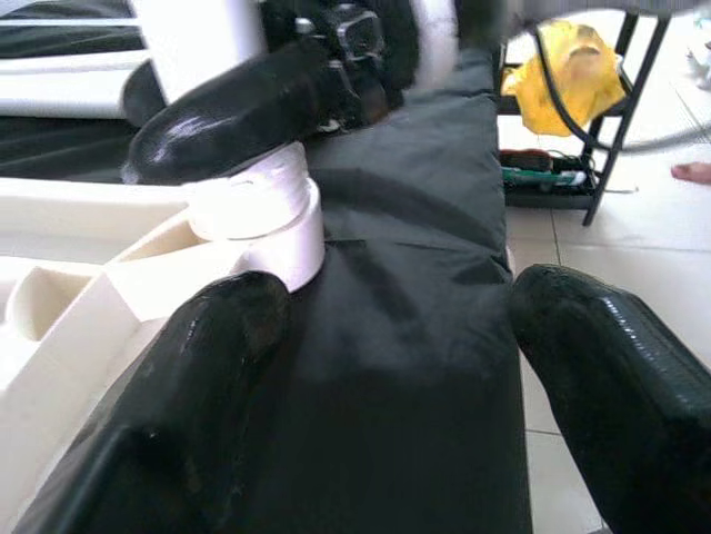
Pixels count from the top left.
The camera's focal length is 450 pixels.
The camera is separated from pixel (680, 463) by 56 millimetres.
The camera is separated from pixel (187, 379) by 61 millimetres.
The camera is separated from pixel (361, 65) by 134 millimetres.
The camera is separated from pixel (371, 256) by 206 millimetres.
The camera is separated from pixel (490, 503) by 126 millimetres.
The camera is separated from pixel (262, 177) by 143 millimetres.
